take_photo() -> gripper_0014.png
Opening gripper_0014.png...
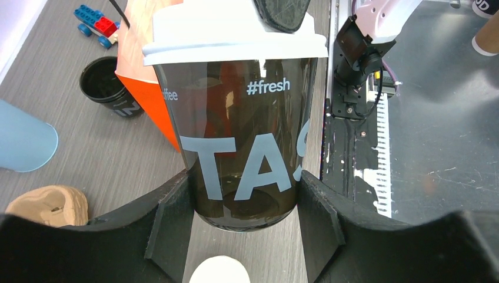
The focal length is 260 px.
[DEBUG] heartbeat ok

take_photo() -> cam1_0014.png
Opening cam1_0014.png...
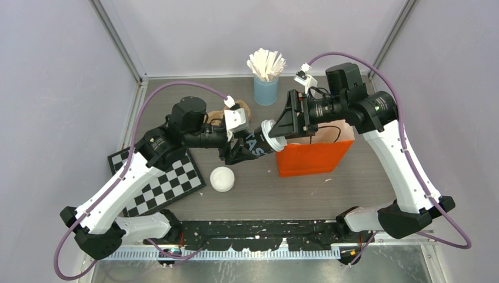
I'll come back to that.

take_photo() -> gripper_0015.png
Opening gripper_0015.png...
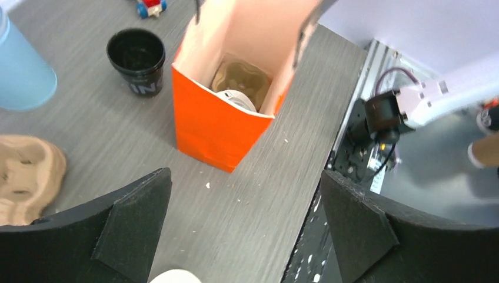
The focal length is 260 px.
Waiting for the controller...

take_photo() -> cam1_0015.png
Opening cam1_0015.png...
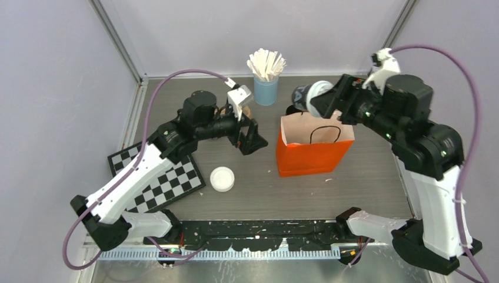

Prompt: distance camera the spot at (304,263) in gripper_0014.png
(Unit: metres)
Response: 0.433

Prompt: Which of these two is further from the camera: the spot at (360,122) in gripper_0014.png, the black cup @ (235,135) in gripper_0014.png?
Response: spot at (360,122) in gripper_0014.png

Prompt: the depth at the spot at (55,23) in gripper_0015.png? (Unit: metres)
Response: 0.507

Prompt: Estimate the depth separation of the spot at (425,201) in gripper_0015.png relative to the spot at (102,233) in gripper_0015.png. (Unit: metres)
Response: 0.478

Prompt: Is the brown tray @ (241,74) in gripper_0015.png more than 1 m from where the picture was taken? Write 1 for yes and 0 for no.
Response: 0

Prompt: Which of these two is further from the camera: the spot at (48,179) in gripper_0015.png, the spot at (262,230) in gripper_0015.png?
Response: spot at (262,230) in gripper_0015.png

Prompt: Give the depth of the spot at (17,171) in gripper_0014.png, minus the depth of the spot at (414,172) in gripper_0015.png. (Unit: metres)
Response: -0.088

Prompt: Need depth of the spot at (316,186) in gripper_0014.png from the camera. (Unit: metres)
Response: 0.111

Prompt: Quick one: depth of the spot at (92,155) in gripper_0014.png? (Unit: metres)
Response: 0.498

